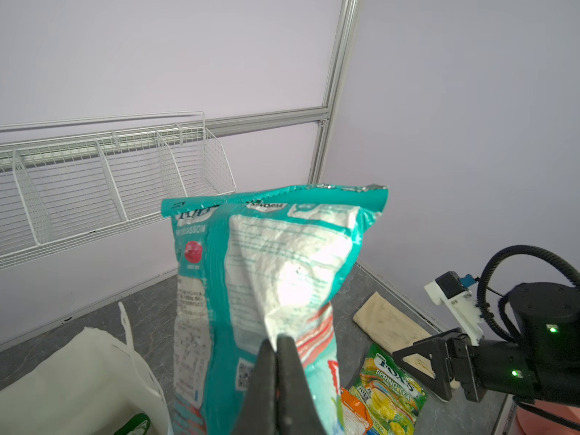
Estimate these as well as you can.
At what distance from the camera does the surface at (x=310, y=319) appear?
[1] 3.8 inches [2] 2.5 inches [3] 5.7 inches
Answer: 1
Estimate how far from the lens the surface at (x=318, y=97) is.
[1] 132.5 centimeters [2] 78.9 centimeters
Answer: 2
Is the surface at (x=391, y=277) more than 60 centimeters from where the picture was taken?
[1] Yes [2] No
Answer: 1
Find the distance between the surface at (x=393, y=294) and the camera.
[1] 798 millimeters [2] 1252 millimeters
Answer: 1
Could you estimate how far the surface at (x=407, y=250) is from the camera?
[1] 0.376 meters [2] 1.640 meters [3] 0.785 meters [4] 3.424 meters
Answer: 3
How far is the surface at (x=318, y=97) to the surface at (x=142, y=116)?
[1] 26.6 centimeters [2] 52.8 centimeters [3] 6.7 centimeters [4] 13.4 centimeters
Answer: 2
